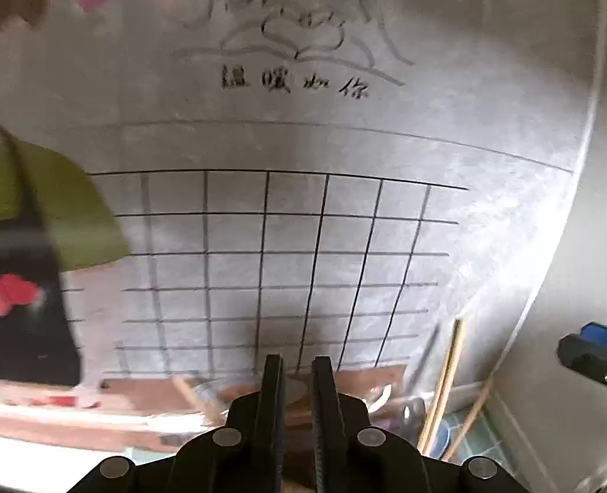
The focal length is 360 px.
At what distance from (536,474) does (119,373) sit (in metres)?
0.460

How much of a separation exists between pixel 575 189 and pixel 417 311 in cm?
21.5

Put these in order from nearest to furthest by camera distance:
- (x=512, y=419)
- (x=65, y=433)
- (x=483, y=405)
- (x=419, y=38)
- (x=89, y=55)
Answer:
(x=89, y=55)
(x=419, y=38)
(x=65, y=433)
(x=512, y=419)
(x=483, y=405)

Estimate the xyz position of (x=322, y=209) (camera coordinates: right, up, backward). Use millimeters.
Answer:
(14, 26, -256)

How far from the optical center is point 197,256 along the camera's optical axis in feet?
0.832

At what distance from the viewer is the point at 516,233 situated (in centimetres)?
30.8

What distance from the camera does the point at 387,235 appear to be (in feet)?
0.913

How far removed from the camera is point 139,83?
18.9 centimetres

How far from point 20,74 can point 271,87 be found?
16.9 centimetres

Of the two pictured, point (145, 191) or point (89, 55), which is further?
point (145, 191)

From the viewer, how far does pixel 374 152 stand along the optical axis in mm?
243

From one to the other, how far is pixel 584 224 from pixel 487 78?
0.608ft

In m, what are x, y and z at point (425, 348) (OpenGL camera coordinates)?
(0.127, -0.105, -0.354)

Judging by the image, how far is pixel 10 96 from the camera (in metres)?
0.166

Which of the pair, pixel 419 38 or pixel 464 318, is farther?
pixel 464 318

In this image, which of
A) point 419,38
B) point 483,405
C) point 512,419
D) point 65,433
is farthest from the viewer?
point 483,405

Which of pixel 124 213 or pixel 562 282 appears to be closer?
pixel 124 213

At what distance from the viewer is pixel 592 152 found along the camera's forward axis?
268mm

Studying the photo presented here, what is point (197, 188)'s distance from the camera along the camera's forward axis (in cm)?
23.0

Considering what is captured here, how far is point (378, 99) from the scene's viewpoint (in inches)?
8.89

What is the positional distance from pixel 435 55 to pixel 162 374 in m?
0.342

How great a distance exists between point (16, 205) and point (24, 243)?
31 millimetres

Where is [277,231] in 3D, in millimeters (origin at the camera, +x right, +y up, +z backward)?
(-18, 11, -258)
